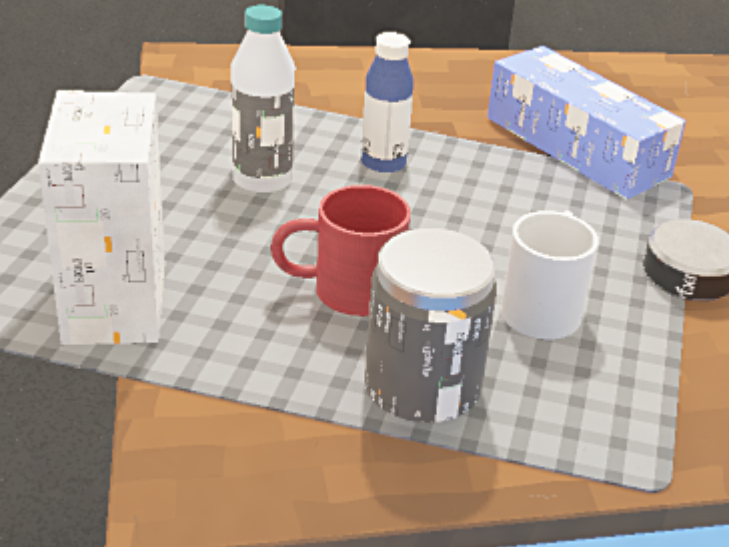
The segment joining the can at [691, 259] and the bottle at [263, 105] has a length of 396 mm.
Comparing the box at [105, 217] with the point at [447, 199], the object at greater depth is the point at [447, 199].
Seen from the camera, the point at [545, 83] lies at a depth of 1123 mm.
From the viewpoint of this photo, the point at [391, 165] is 1089 mm away.
In terms of distance to the camera, between the point at [577, 145] and the can at [691, 259] the larger belongs to the point at [577, 145].
Measured point to point, the point at [609, 119] and the box at [105, 217] are 504 mm apart.
The bottle at [263, 105] appears at a camera distance of 998 mm.
